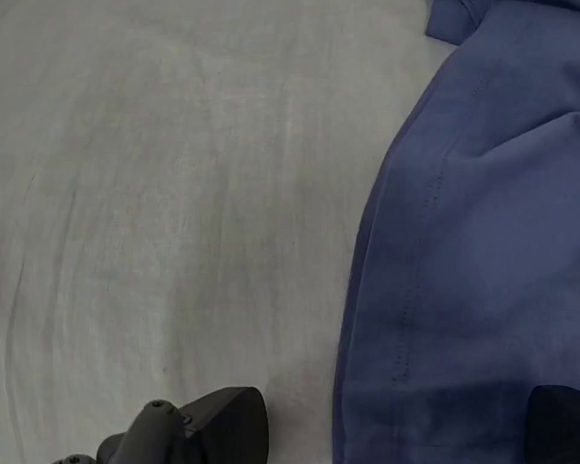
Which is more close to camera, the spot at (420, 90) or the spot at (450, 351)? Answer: The spot at (450, 351).
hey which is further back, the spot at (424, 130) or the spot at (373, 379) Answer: The spot at (424, 130).
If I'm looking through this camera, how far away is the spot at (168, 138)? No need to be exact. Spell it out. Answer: Six inches.
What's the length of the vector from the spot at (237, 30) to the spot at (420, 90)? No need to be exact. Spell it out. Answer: Five inches.
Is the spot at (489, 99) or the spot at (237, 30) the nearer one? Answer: The spot at (489, 99).
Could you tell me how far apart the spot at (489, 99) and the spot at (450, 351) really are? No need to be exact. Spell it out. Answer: Five inches.
